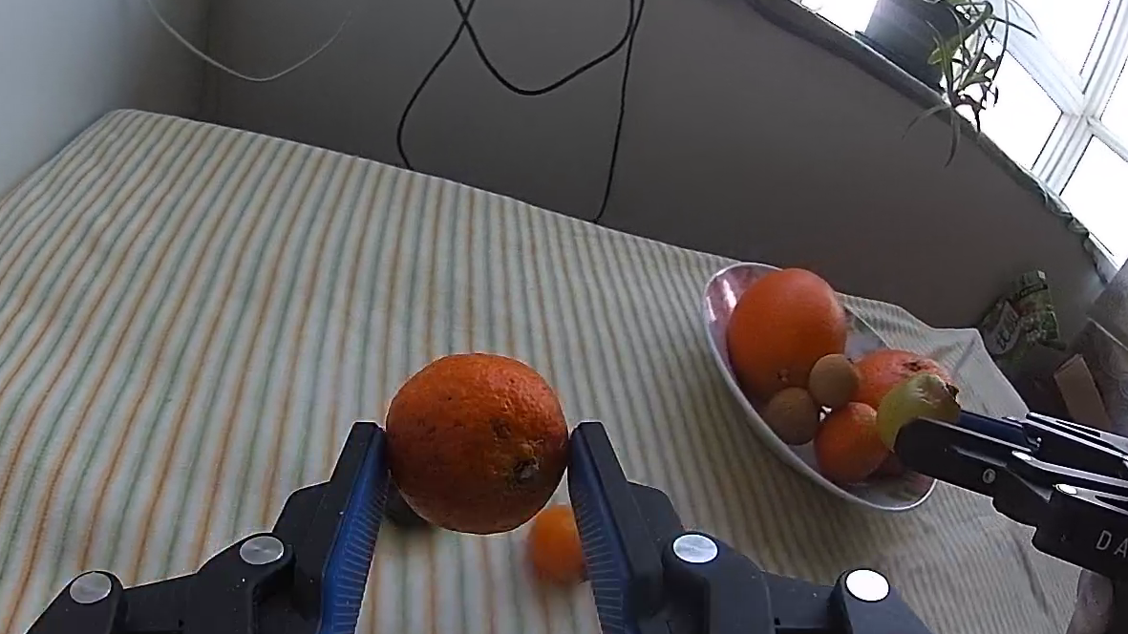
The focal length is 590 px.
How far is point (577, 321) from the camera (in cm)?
29.6
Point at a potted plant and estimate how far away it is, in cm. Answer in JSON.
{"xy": [944, 21], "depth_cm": 44.2}
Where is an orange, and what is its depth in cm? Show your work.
Position in the image: (477, 439)
Edge pixels: (386, 443), (567, 443)
Size in pixels = 567 - 386 = 181 px
True size: about 3.6 cm
Depth = focal length * true size / size in pixels = 590 * 3.6 / 181 = 11.7 cm
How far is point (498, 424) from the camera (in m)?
0.11
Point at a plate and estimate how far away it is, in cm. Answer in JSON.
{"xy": [901, 491], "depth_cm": 22.9}
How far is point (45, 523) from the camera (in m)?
0.14
